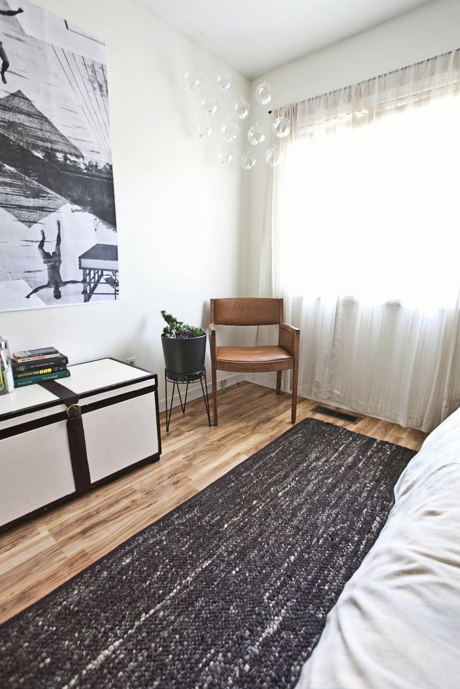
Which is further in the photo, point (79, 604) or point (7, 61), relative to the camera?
point (7, 61)

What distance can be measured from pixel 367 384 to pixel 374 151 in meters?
1.65

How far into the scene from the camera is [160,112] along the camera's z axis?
7.54 feet

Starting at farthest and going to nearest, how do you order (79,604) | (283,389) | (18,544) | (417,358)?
(283,389) > (417,358) > (18,544) > (79,604)

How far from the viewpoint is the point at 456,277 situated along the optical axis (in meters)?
2.12

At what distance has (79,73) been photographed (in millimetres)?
1882

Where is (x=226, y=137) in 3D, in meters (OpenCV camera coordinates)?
(-0.03, -1.65, 2.70)

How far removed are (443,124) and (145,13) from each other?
6.40 ft

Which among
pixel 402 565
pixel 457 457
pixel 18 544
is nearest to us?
pixel 402 565

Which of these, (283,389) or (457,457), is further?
(283,389)

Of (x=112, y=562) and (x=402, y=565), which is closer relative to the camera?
(x=402, y=565)

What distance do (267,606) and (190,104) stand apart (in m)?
2.98

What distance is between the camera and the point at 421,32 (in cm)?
207

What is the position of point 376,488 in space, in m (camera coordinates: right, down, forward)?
(0.78, 0.76, 1.80)

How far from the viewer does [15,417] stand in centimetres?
145

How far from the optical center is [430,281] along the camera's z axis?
87.1 inches

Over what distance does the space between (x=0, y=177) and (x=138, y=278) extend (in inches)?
36.6

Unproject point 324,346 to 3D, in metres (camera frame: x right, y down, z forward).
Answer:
(0.77, 0.01, 2.79)

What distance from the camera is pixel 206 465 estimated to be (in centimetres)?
201

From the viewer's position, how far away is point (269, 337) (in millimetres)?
3135

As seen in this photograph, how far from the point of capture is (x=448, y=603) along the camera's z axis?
21.5 inches

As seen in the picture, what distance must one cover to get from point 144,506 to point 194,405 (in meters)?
1.22

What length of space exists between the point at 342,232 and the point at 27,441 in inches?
93.6
